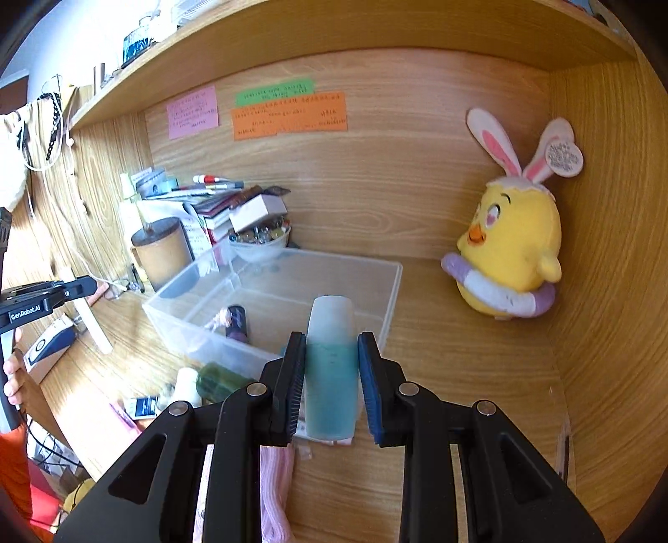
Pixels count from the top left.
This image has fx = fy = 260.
1. Estimate the distance between the camera and the spot at (327, 379). Round it. Tell me briefly.
Maybe 10 centimetres.
2. What's the z-distance of the small dark bottle located at (236, 320) from the camera? Round it. Tell me briefly.
About 28 centimetres.
3. The bin located at (376, 267): how much farther than the frosted cap located at (331, 321)? Round it. Answer in a sentence.
My estimate is 17 centimetres.
